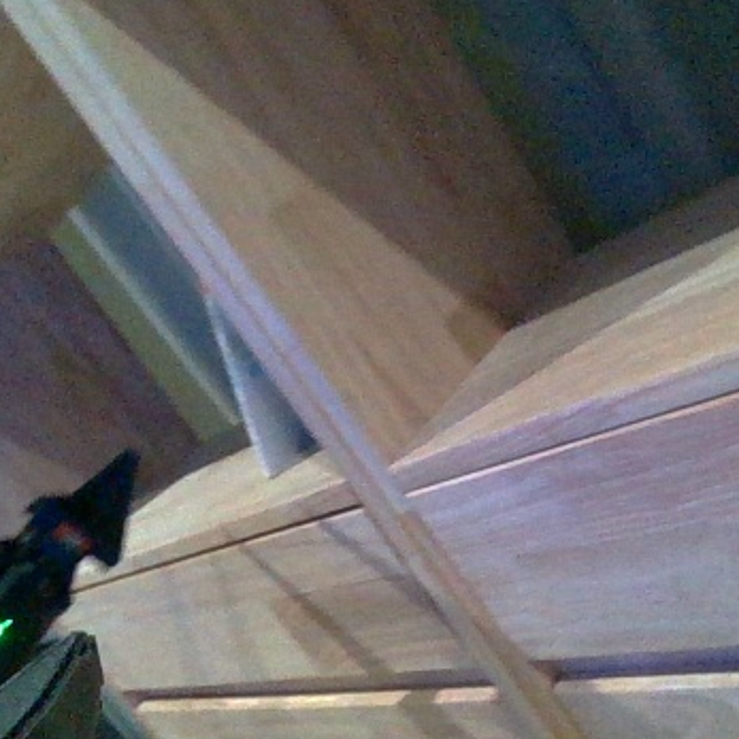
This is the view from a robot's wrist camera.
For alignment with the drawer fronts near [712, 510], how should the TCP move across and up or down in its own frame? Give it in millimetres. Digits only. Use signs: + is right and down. [141, 129]
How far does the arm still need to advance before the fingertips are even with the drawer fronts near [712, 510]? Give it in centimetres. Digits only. 23.6
